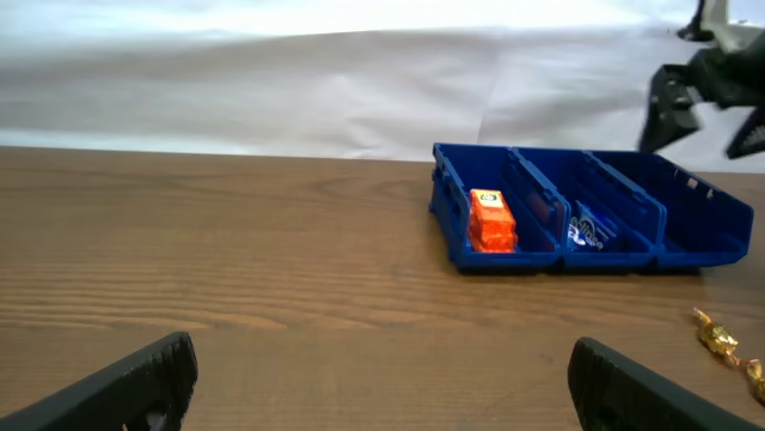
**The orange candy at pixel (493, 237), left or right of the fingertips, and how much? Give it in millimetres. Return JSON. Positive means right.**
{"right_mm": 106}

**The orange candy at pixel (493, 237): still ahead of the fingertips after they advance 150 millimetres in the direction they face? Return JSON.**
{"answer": true}

